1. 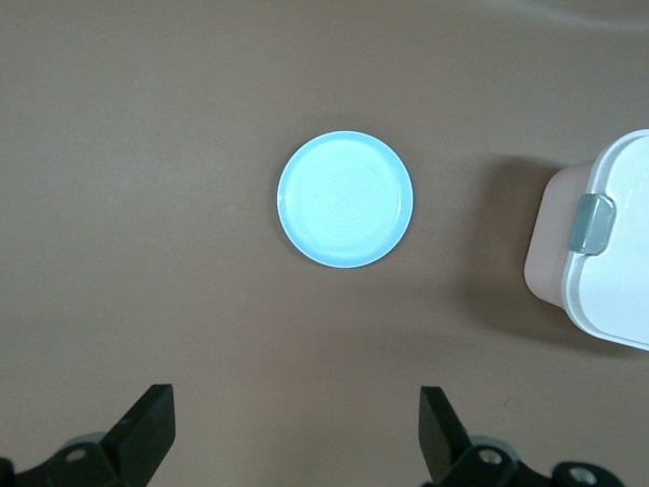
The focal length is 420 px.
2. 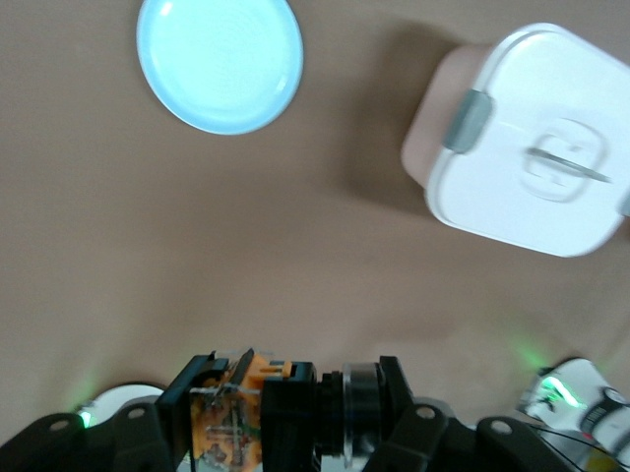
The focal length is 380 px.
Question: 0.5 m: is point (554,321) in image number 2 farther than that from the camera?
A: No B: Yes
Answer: B

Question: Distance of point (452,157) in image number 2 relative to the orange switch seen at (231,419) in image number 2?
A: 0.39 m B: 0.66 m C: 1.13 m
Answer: A

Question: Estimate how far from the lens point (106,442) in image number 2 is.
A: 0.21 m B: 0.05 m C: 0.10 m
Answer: C

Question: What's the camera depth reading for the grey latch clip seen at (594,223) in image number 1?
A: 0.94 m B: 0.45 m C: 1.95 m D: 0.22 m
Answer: B

